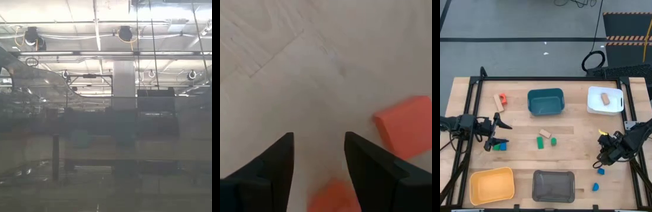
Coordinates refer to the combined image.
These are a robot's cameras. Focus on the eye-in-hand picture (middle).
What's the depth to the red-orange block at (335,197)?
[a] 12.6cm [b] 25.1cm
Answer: [a]
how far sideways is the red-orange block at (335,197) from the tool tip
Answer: 1.3cm right
